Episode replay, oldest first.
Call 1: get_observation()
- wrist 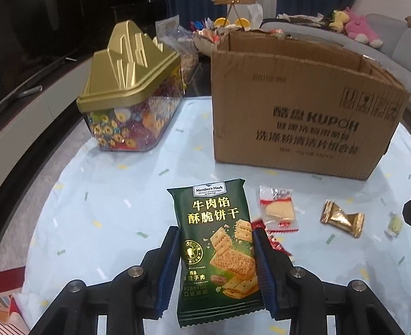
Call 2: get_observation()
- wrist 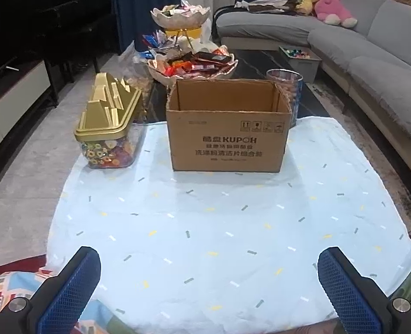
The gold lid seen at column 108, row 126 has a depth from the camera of 531 mm.
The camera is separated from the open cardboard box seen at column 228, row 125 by 490 mm.
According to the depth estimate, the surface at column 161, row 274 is 397 mm from the camera.
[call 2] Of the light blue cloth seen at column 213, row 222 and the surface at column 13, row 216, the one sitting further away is the surface at column 13, row 216.
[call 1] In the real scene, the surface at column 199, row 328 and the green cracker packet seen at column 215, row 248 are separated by 102 mm, point to point.
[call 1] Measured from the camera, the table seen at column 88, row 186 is 275 mm away.
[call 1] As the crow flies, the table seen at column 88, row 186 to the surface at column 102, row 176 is 26 mm.
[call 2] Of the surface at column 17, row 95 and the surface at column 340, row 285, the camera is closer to the surface at column 340, row 285.
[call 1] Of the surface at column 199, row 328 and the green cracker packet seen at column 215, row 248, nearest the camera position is the green cracker packet seen at column 215, row 248.
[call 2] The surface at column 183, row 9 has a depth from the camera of 756 mm.
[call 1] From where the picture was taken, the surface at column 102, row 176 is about 288 mm away.
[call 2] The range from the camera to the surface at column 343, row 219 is 462 mm.
